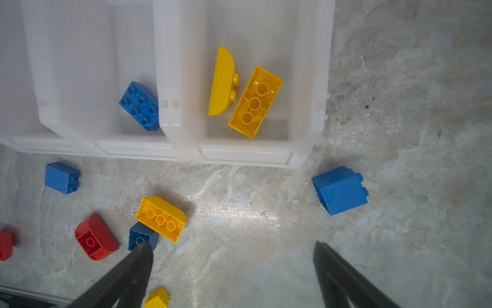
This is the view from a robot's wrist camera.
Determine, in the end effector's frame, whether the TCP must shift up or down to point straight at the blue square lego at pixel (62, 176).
Move down.
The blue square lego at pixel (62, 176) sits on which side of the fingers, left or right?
Left, that's it.
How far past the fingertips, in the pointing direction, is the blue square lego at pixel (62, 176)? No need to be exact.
Looks like 6 in.
